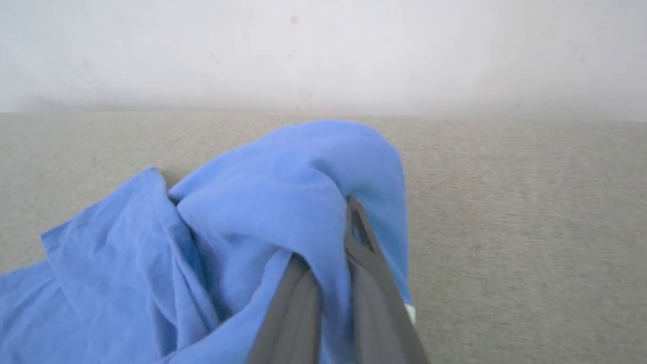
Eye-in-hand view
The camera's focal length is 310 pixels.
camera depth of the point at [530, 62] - 0.34 m.
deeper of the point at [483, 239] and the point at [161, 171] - The point at [161, 171].
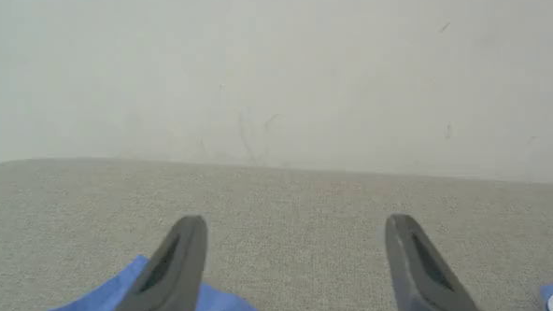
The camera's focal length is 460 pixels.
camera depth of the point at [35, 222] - 0.39 m.
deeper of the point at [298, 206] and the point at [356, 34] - The point at [356, 34].
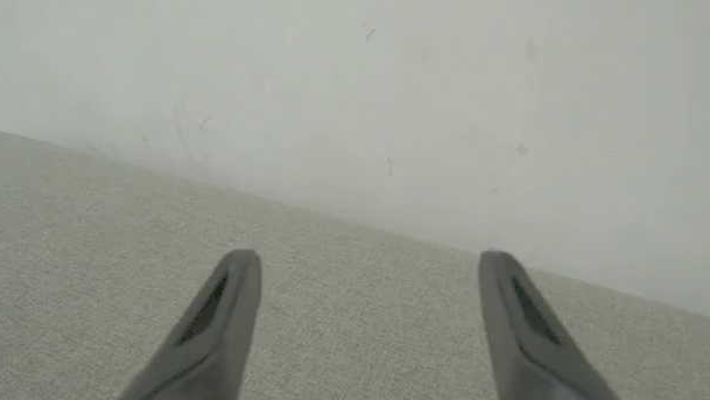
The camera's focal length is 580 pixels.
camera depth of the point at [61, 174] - 0.51 m.
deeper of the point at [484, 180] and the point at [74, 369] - The point at [484, 180].
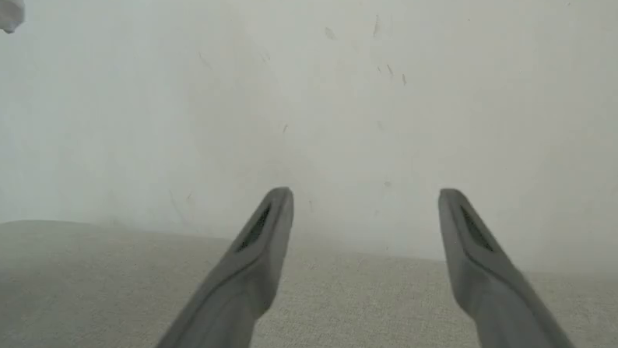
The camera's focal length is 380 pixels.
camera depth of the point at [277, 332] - 0.35 m.
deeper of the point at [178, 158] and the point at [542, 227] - The point at [178, 158].
